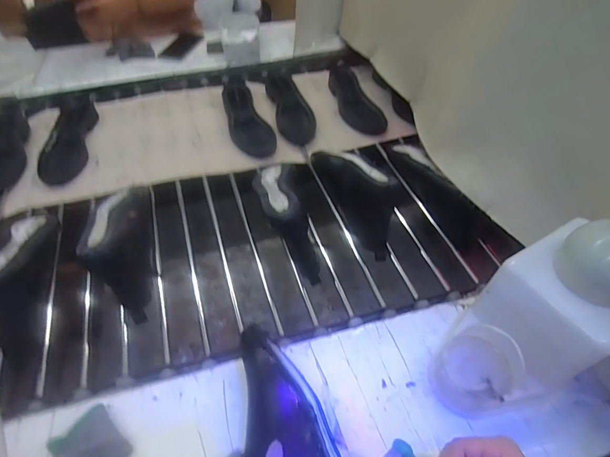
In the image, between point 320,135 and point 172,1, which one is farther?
point 172,1

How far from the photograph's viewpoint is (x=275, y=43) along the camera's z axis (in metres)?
1.126

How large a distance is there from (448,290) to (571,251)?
0.238m

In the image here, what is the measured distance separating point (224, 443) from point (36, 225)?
0.480 meters

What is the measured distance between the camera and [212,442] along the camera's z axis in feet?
1.488

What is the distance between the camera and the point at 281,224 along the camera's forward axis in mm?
589

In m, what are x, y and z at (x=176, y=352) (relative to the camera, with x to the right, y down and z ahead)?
(-0.246, 0.239, 0.709)

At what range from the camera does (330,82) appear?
3.357 feet

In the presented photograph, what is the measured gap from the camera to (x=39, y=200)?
2.490 ft

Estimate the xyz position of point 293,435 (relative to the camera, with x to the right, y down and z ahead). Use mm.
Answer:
(-13, 220, 390)

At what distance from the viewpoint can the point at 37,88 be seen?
97.1cm

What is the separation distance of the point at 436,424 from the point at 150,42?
119.2 centimetres

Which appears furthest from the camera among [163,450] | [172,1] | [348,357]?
[172,1]

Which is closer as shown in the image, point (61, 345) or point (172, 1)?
point (61, 345)

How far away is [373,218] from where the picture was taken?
66.6 cm

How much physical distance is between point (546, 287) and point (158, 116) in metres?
0.905

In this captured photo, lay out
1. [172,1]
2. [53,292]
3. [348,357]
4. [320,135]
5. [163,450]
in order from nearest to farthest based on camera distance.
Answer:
[163,450] → [348,357] → [53,292] → [320,135] → [172,1]

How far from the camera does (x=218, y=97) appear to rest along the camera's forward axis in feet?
3.280

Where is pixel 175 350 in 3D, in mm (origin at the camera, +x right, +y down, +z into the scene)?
(-251, 235, 713)

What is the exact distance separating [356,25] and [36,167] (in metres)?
0.880

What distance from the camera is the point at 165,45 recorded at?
109.0 cm

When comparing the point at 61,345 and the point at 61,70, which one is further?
the point at 61,70

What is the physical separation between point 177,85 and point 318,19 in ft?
1.528
